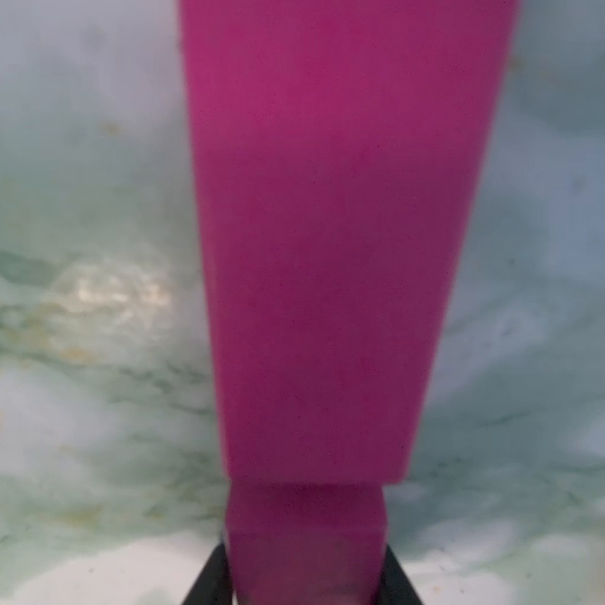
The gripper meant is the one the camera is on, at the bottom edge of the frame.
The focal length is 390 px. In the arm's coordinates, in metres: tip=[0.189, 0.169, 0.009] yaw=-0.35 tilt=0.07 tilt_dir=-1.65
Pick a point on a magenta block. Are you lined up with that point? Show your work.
Magenta block: at (303, 577)
Where the gripper would land: (290, 567)
Offset right in the image ≈ 0.002 m
Offset up in the image ≈ 0.018 m (measured in the arm's xy plane; from this camera angle, the point appears below the landing spot)
Image right, in the arm's axes = (cos(yaw), sin(yaw)) = (cos(-0.35), sin(-0.35)) = (0.939, -0.343)
Image up, in the arm's axes = (-sin(yaw), cos(yaw)) = (0.343, 0.939)
Move = offset right · image right + offset up · image up = 0.002 · (0.939, -0.343) + 0.018 · (0.343, 0.939) = (0.008, 0.016) m
Goal = tip + move = (0.189, 0.169) + (0.008, 0.016) = (0.197, 0.185) m
Distance to move = √(0.008² + 0.016²) = 0.018 m
Lined up (within 0.02 m)? 0.018 < 0.02, so yes
